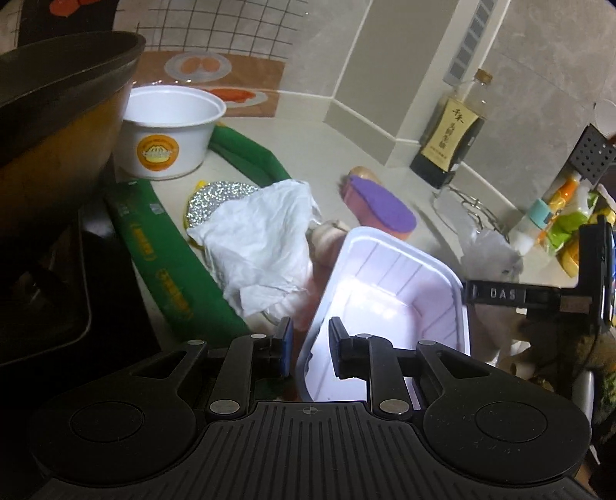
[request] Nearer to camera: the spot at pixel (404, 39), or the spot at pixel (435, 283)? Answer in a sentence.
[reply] Between the spot at pixel (435, 283) and the spot at pixel (404, 39), the nearer to the camera turns out to be the spot at pixel (435, 283).
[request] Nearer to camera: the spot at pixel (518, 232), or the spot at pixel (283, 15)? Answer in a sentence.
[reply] Between the spot at pixel (283, 15) and the spot at pixel (518, 232), the nearer to the camera turns out to be the spot at pixel (283, 15).
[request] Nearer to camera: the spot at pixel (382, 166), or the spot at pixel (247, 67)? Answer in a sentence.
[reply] Between the spot at pixel (247, 67) and the spot at pixel (382, 166), the nearer to the camera turns out to be the spot at pixel (247, 67).
